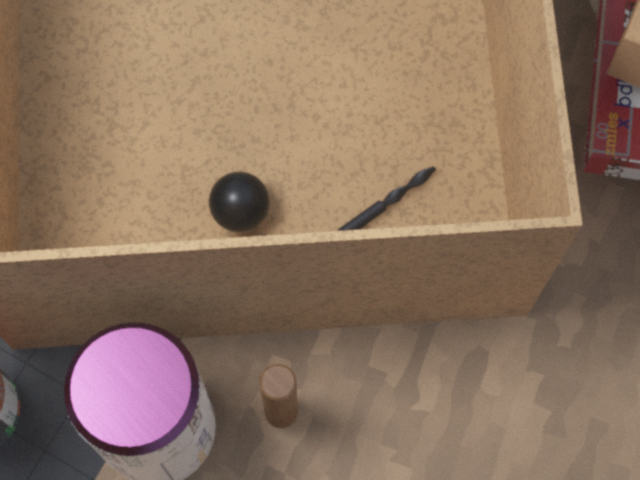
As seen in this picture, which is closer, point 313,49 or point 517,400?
point 517,400

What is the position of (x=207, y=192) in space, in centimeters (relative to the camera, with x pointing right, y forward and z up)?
(-6.7, 81.1, 2.8)

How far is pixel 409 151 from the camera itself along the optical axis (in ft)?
2.689

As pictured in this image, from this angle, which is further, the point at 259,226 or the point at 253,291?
the point at 259,226

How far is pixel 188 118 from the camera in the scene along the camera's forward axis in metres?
0.825

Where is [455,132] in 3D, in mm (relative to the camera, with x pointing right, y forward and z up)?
(82, 824, 65)

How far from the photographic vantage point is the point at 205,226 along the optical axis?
80.4 cm

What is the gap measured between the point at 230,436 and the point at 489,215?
0.201 metres

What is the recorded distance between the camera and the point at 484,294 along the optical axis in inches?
29.08

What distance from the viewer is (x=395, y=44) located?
841mm

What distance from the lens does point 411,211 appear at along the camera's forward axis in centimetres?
80.8

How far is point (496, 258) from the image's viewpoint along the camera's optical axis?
673 millimetres

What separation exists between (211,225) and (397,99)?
0.139 meters

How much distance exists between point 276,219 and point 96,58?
0.504ft

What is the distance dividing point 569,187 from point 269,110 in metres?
0.248

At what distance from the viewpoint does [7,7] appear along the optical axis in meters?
0.811

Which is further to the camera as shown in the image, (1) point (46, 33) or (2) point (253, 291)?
(1) point (46, 33)

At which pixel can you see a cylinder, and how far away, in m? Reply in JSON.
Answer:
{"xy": [279, 395], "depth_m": 0.689}
